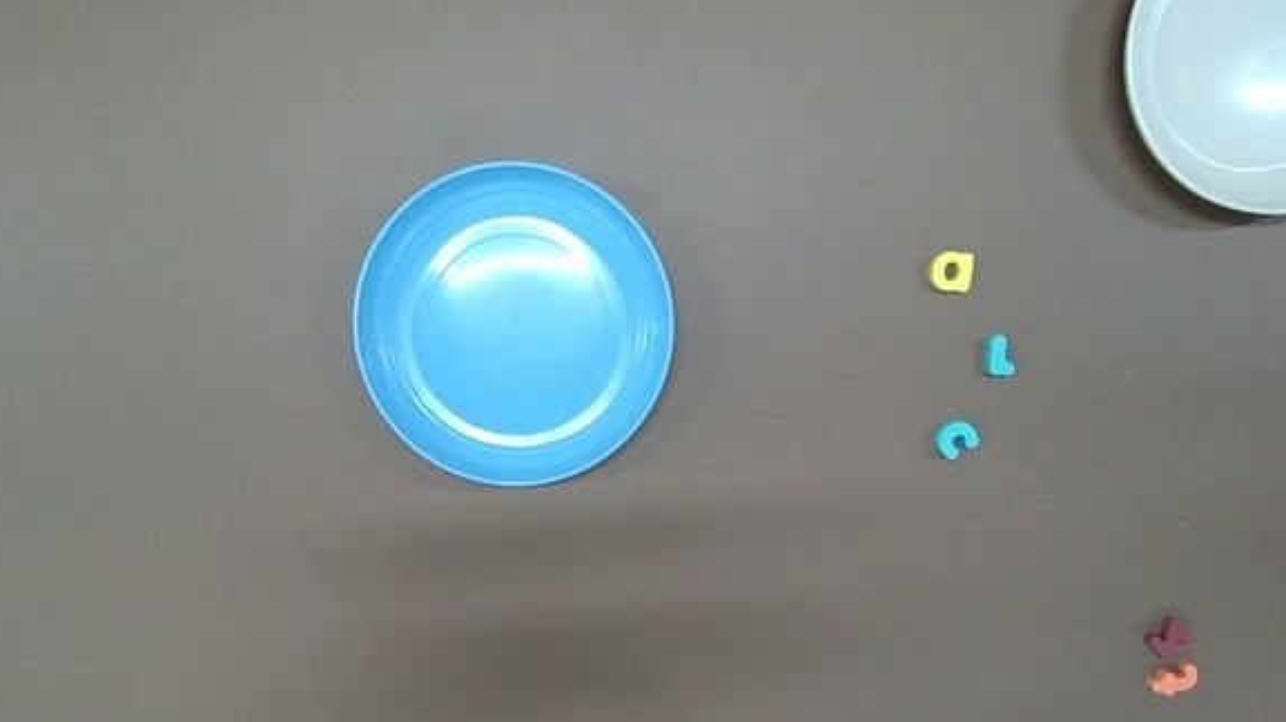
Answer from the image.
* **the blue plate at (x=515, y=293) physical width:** 0.195 m.
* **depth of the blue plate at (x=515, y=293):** 0.544 m.
